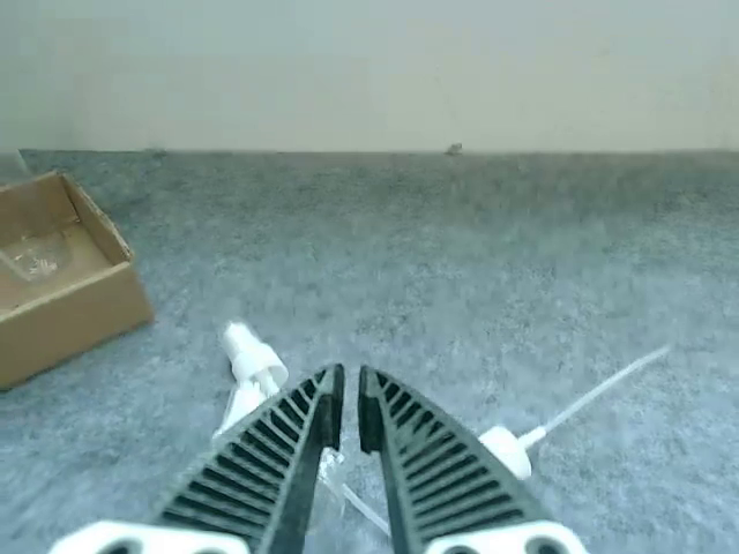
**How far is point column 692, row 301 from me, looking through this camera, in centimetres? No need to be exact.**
It's 29 centimetres away.

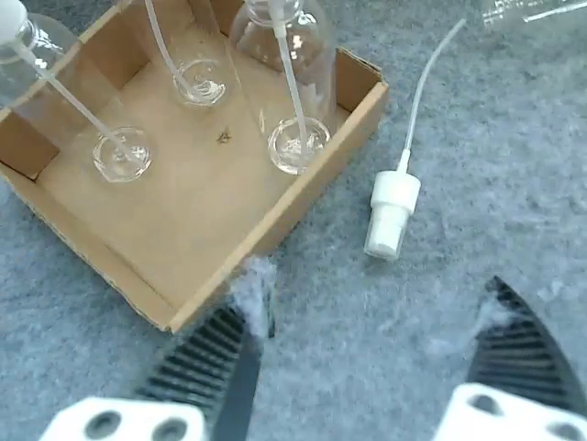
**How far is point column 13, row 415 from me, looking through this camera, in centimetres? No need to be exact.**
It's 21 centimetres away.

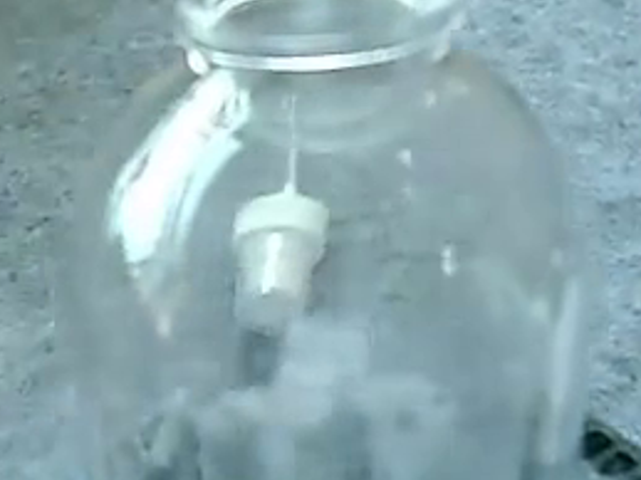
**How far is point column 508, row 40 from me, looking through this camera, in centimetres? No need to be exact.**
It's 36 centimetres away.

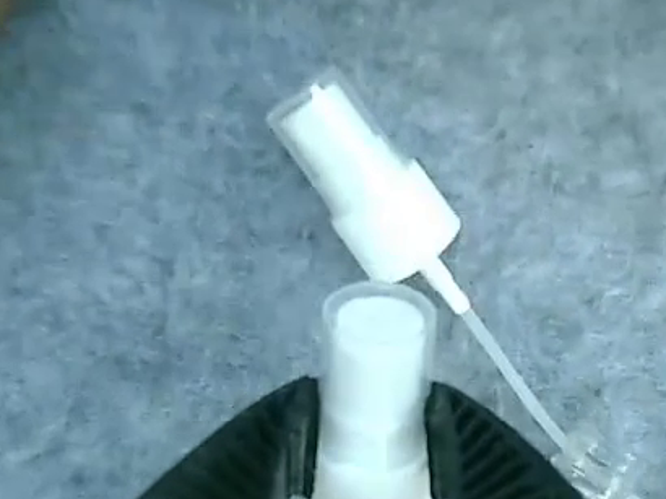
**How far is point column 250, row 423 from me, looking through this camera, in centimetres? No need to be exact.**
It's 12 centimetres away.

